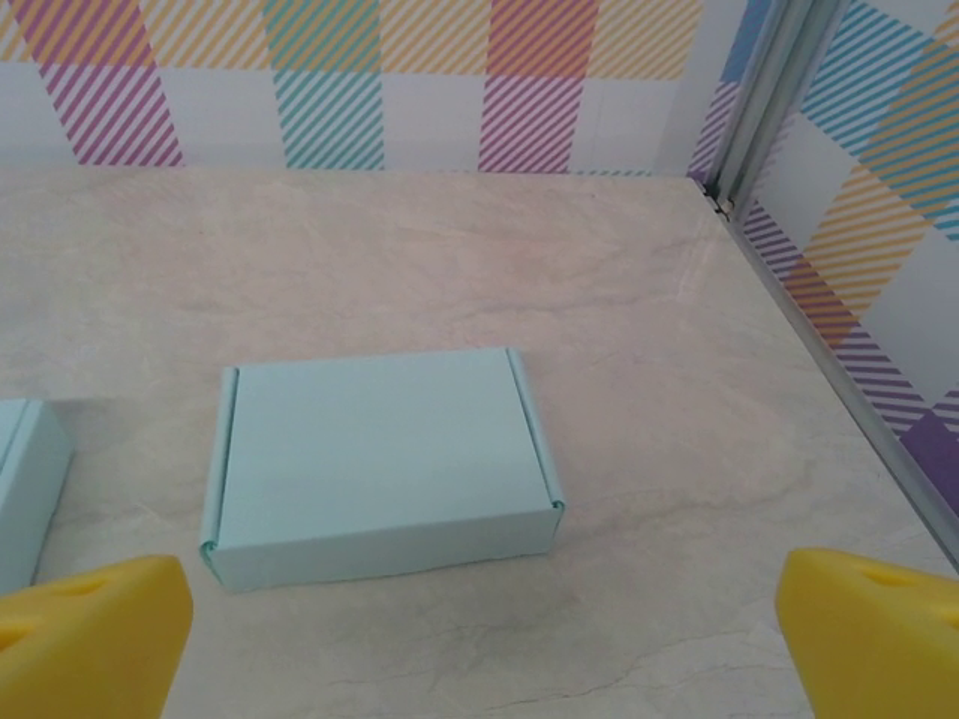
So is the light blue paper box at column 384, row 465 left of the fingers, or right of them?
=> Left.
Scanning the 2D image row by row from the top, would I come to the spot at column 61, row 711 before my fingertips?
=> No.
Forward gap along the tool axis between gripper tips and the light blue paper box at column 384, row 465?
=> 150 millimeters.
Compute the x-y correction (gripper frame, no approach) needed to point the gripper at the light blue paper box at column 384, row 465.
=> Left: 42 millimeters, down: 87 millimeters.
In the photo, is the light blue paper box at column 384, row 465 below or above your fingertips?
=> Above.
